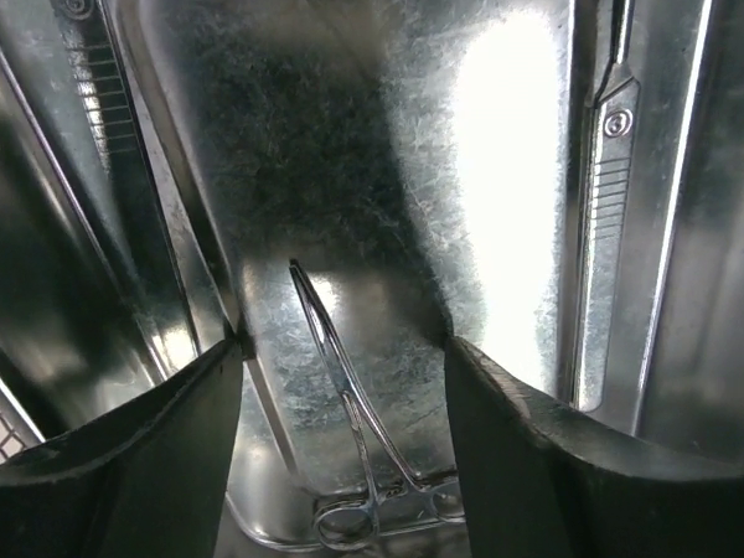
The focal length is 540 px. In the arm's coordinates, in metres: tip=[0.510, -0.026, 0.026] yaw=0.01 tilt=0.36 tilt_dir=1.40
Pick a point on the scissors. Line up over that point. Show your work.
Scissors: at (345, 516)
Spot straight below the gripper: (341, 346)
Offset right in the picture ≈ 0.001 m
Offset up in the picture ≈ -0.083 m
Picture right, in the arm's axes = (cos(yaw), sin(yaw)) = (cos(0.01), sin(0.01)) = (1.000, 0.010)
Picture up, in the arm's axes = (-sin(yaw), cos(yaw)) = (-0.010, 1.000)
Move = offset right · picture right + offset up · picture up = 0.001 · (1.000, 0.010) + (-0.083) · (-0.010, 1.000) = (0.002, -0.083) m
Goal = tip + move = (0.510, -0.026) + (0.002, -0.083) = (0.512, -0.109) m
Length of the move = √(0.002² + (-0.083)²) = 0.083 m
Already lined up (within 0.02 m)? 0.083 ≥ 0.02, so no
